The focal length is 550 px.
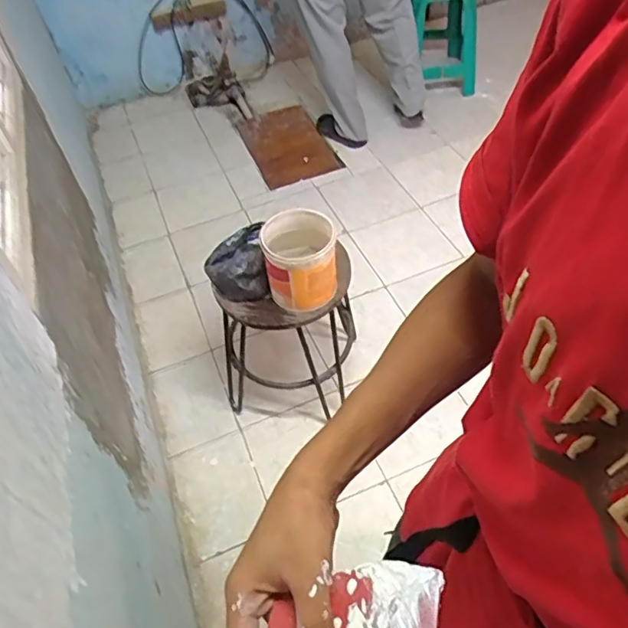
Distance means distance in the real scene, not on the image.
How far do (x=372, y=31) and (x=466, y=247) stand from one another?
3.335 ft

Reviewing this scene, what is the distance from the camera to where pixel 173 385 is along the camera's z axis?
1.647m

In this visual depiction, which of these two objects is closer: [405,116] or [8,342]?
[8,342]

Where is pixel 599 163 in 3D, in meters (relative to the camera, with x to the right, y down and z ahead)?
(0.119, -0.063, 0.231)

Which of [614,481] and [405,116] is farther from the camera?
[405,116]

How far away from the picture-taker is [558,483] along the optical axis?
26.7cm

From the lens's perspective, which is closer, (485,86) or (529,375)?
(529,375)

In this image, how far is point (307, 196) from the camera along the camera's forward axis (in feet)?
7.179

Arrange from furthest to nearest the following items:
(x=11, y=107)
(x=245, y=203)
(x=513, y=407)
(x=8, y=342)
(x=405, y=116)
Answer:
1. (x=405, y=116)
2. (x=245, y=203)
3. (x=11, y=107)
4. (x=8, y=342)
5. (x=513, y=407)

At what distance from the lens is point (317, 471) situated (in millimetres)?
400

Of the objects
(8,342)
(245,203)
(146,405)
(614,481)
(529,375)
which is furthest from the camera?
(245,203)

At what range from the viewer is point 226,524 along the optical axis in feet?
4.295

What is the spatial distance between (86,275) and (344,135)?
1.412 metres

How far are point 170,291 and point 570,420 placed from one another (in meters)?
1.788

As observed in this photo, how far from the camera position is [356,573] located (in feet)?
1.235

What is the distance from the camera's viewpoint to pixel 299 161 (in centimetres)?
238.5

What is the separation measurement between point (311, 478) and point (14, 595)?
1.166ft

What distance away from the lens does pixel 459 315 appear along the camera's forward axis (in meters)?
0.457

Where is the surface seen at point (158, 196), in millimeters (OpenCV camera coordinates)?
(-649, -492, 2321)

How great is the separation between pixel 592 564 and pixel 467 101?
2.677m

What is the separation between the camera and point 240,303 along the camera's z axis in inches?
48.06

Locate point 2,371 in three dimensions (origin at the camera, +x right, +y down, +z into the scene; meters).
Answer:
(-0.385, 0.071, 0.685)

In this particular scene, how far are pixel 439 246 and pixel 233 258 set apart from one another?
2.886 ft
